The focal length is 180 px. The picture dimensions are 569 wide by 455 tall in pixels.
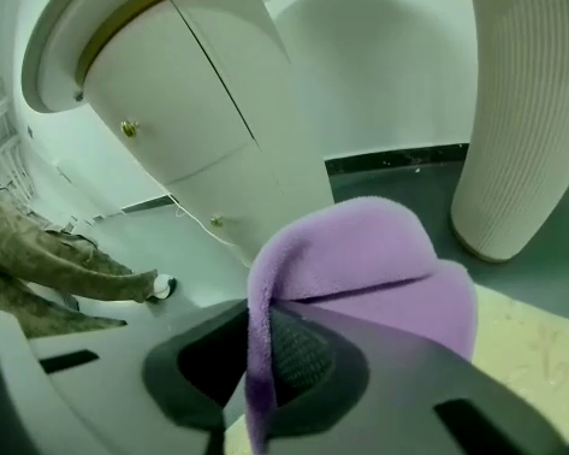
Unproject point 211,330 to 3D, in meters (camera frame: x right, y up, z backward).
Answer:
(-0.030, -0.044, -0.068)

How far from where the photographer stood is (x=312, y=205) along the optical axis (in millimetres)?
409

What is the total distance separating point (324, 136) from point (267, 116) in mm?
562

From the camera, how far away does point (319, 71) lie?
50.8 centimetres

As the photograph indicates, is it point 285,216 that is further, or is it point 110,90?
point 285,216

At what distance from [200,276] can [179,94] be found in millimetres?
752

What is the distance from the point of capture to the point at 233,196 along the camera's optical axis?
304mm

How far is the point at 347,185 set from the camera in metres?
0.79

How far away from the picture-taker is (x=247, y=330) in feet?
0.31

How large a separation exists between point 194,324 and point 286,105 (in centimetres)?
30.8

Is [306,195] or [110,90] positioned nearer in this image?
[110,90]

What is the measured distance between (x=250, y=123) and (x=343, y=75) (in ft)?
1.75

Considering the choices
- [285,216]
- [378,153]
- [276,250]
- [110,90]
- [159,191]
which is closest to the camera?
[276,250]

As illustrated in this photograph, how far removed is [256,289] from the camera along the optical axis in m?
0.10

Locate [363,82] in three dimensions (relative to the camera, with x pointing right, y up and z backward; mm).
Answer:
(294, 498, -509)

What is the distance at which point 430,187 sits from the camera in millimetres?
623

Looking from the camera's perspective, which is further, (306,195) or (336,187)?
(336,187)

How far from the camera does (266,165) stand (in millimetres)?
285

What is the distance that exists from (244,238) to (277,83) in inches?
12.10

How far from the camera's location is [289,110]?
0.866 ft

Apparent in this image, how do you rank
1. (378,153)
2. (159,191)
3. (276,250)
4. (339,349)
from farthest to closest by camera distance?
(159,191)
(378,153)
(276,250)
(339,349)

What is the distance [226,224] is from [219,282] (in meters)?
0.45

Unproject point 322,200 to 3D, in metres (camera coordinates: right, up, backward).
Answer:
(0.095, 0.066, -0.443)
